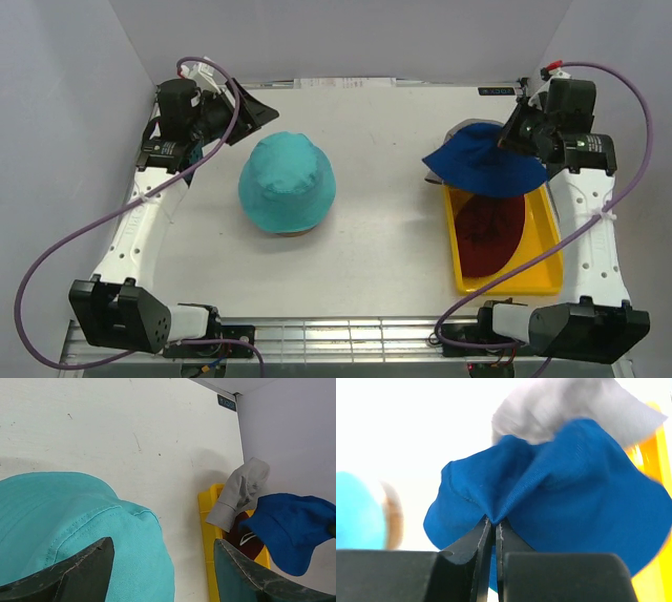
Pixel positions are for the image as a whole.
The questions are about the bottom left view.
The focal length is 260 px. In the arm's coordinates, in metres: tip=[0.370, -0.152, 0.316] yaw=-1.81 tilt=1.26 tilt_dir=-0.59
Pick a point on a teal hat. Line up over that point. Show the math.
Teal hat: at (46, 519)
Spot straight below the gripper: (11, 559)
Error right in the image: about -0.021 m (measured in the arm's xy plane; from this camera angle, the point appears right of the landing spot)
Error up in the image: about 0.029 m
Image right, in the arm's axes = (cos(yaw), sin(yaw)) = (cos(-1.81), sin(-1.81)) = (-0.237, -0.972)
Image up, in the arm's axes = (-sin(yaw), cos(yaw)) = (0.972, -0.237)
Move = error right * image right + error up * image up = -0.021 * (-0.237, -0.972) + 0.029 * (0.972, -0.237) = (0.033, 0.014) m
Target = tip + move = (0.370, -0.152) + (0.033, 0.014) = (0.403, -0.138) m
Length of the move = sqrt(0.033^2 + 0.014^2) = 0.036 m
Lined up before the move (within 0.02 m)? 0.036 >= 0.02, so no
